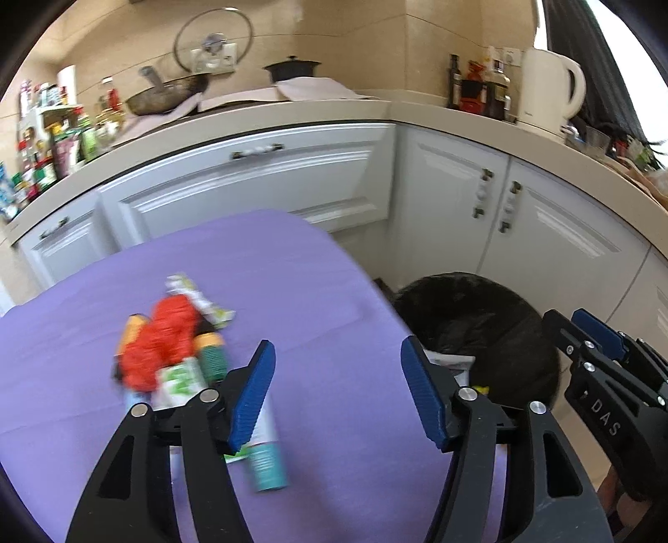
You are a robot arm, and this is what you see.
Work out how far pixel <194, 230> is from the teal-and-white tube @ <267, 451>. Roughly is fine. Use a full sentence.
Measured in 3D, the distance from pixel <194, 230> to the teal-and-white tube @ <267, 451> is 34 cm.
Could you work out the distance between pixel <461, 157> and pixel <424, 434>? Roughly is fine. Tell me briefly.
The Euclidean distance from pixel <461, 157> to pixel <424, 434> measures 58 cm.
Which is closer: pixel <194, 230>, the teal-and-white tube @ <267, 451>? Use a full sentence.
Weighing pixel <194, 230> against the teal-and-white tube @ <267, 451> for camera distance, the nearer is the teal-and-white tube @ <267, 451>.
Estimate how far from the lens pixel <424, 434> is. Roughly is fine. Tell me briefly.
From the lens, pixel <424, 434> is about 14 cm away.
